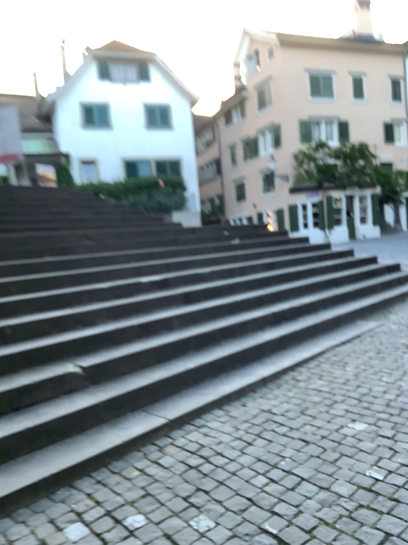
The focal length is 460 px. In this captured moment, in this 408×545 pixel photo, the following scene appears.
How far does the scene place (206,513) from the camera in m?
2.09

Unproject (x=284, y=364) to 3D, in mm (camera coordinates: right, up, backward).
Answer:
(707, -843, -3973)

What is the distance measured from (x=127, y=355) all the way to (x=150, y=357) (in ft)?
0.65

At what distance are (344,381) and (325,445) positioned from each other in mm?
1061

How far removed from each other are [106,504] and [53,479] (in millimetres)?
345

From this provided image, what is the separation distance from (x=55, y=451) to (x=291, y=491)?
1.30 meters

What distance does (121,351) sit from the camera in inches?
142

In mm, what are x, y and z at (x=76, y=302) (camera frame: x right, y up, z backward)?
(-1172, -330, -4246)

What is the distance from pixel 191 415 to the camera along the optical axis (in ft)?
10.1

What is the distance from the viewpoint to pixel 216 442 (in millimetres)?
2717

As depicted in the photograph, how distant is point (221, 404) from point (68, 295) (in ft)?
6.17

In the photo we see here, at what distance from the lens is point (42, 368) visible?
321cm

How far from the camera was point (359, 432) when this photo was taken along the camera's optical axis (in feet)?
8.95

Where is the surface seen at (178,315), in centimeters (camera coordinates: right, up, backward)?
(-24, -48, -451)

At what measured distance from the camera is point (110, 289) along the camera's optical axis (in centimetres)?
476

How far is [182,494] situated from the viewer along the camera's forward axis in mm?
2240

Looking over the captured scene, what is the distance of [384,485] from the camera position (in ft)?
7.23

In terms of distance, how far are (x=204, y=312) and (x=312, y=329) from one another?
1.20m
